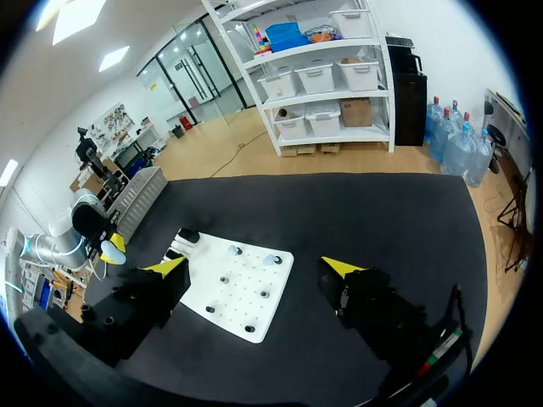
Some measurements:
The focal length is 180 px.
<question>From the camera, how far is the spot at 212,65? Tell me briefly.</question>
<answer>Around 274 centimetres.</answer>
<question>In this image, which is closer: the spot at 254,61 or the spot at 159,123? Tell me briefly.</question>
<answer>The spot at 254,61 is the nearer one.</answer>
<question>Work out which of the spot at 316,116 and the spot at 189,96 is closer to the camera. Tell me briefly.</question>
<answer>The spot at 316,116 is the nearer one.</answer>
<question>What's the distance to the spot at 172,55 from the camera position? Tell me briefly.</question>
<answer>I'd say 264 centimetres.</answer>
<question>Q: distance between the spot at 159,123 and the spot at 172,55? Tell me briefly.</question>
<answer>It's about 184 centimetres.</answer>
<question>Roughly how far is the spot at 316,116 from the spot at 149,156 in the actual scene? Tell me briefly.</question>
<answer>361 centimetres or so.</answer>
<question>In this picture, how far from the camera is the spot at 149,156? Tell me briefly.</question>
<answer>About 340 centimetres from the camera.</answer>
